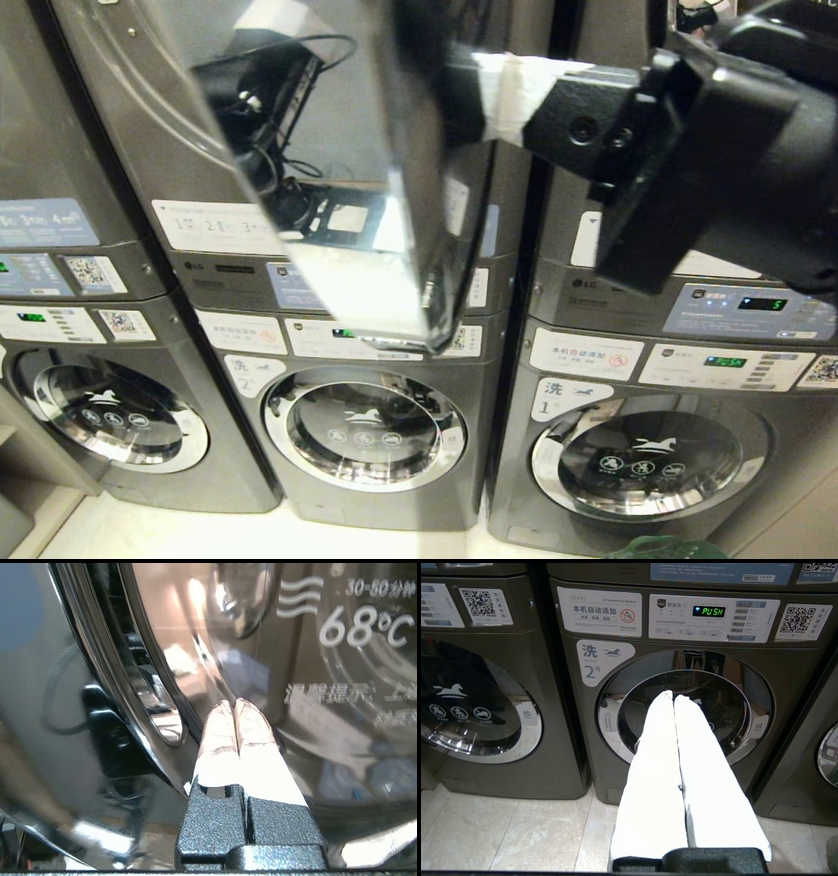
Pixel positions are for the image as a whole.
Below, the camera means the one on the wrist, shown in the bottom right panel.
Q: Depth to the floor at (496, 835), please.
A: 125.5 cm
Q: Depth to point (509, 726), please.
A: 101.1 cm
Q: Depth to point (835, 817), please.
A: 114.4 cm
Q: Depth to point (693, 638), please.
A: 67.7 cm
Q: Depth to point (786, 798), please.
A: 111.5 cm
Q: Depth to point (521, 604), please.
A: 69.5 cm
